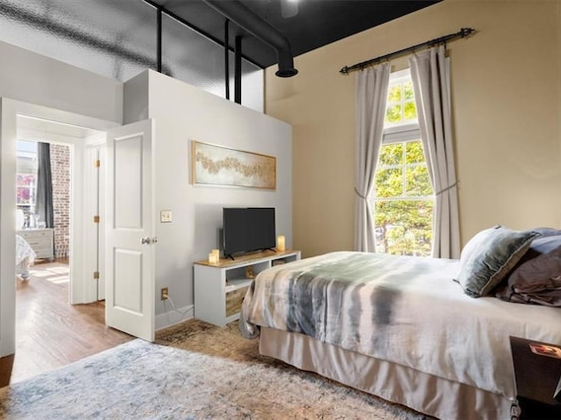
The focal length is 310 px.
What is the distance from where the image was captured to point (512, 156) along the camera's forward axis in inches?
127

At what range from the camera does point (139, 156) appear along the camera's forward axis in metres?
2.94

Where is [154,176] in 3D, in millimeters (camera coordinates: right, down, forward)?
(-1154, -304, 2819)

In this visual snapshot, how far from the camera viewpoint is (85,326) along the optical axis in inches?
124

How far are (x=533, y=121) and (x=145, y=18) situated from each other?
175 inches

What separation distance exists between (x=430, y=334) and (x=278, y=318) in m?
1.01

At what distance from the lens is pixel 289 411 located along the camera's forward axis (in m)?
1.81

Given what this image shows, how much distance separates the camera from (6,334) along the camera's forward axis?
254cm

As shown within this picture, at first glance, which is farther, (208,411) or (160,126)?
(160,126)

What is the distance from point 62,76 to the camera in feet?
9.69

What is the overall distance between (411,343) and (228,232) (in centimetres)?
243

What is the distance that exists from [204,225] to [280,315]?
1803 mm

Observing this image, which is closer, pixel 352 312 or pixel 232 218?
pixel 352 312

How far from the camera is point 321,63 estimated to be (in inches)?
181

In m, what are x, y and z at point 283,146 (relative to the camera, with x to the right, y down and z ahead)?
(0.05, -1.00, 4.85)

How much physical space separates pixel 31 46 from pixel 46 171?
5.62 meters

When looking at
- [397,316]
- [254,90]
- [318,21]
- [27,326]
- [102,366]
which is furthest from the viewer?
[254,90]

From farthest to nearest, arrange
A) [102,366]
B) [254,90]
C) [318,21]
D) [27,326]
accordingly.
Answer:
[254,90] → [318,21] → [27,326] → [102,366]

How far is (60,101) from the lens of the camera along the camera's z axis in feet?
9.63

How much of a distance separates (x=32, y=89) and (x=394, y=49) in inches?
157

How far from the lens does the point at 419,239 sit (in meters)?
3.87

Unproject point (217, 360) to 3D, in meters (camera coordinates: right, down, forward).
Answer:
(-0.50, 1.19, 2.44)

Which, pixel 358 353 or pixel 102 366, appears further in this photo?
pixel 102 366
